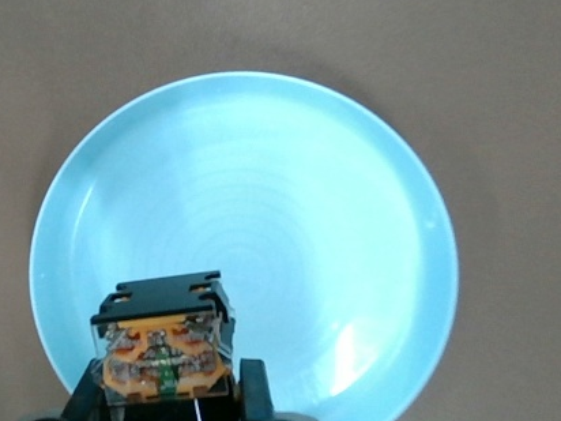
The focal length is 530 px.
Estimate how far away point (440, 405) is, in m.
0.258
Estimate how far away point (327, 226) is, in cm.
23.8
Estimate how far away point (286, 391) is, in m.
0.253
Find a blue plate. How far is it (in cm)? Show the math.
Location: (260, 177)
Endpoints: (44, 204), (457, 292)
Apparent size = √((457 − 44)² + (292 − 204)²) = 422 px
Physical size ≈ 18.1 cm
Distance from the camera = focal length × physical size / apparent size = 530 × 18.1 / 422 = 22.7 cm
